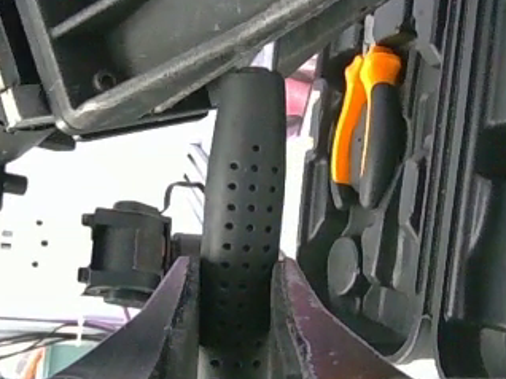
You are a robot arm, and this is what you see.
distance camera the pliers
roughly 35.3cm

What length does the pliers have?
roughly 8.8cm

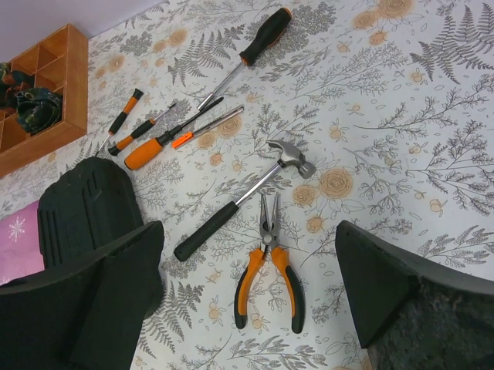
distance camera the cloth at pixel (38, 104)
roughly 53.3cm

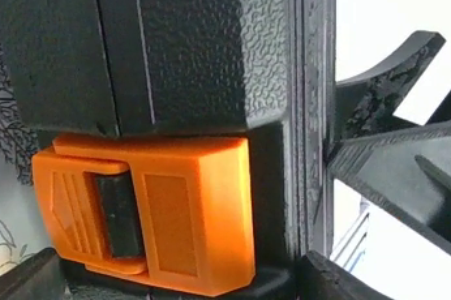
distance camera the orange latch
roughly 11.3cm

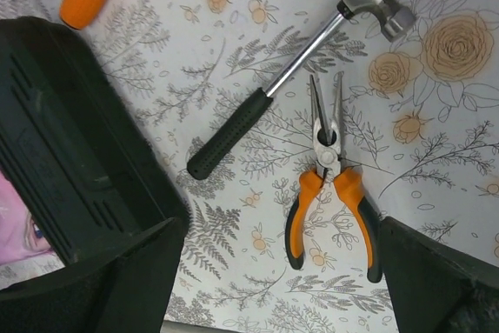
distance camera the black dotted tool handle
roughly 29.6cm

